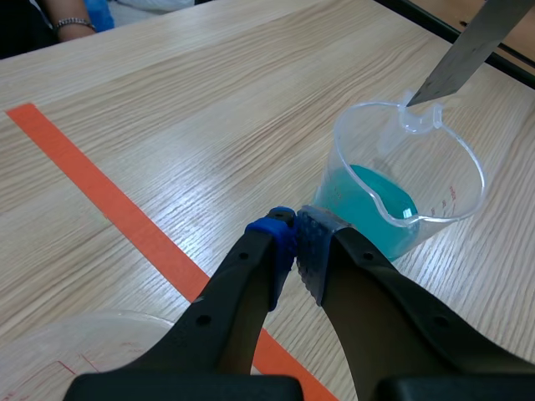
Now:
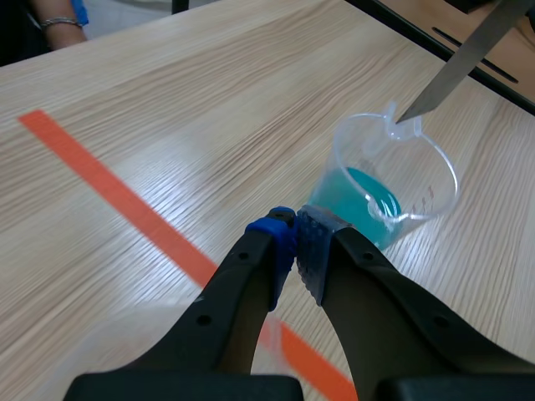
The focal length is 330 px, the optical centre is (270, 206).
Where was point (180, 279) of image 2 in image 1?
[161, 286]
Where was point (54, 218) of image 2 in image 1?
[31, 215]
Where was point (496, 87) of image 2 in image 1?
[532, 82]
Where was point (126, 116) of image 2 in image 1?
[120, 110]
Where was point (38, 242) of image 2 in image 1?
[10, 241]
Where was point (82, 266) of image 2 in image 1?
[55, 269]
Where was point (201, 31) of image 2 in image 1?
[208, 25]
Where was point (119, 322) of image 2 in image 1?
[88, 333]
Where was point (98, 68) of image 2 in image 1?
[96, 61]
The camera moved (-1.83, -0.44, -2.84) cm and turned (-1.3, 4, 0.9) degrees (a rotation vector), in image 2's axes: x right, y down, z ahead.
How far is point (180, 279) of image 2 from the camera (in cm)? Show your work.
Match in image 1: (161, 286)
Lens distortion: small
Corrected for the turn = (161, 286) rotated by (1.3, -4, -0.9) degrees = (137, 282)
Parallax in x = 137 − 180 = -43 px
Pixels from centre = 137 − 270 = -133 px
Depth = (focal length × move right − pixels from centre × move ahead) ÷ parallax = (330 × (-1.83) − (-133) × (-2.84)) ÷ (-43) = (-603.9 − 377.72) ÷ (-43) = -981.62 ÷ (-43) = 22.8 cm
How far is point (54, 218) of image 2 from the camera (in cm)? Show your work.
Match in image 1: (31, 215)
Lens distortion: small
Corrected for the turn = (31, 215) rotated by (1.3, -4, -0.9) degrees = (-6, 212)
Parallax in x = -6 − 54 = -60 px
Pixels from centre = -6 − 270 = -276 px
Depth = (focal length × move right − pixels from centre × move ahead) ÷ parallax = (330 × (-1.83) − (-276) × (-2.84)) ÷ (-60) = (-603.9 − 783.84) ÷ (-60) = -1387.74 ÷ (-60) = 23.1 cm
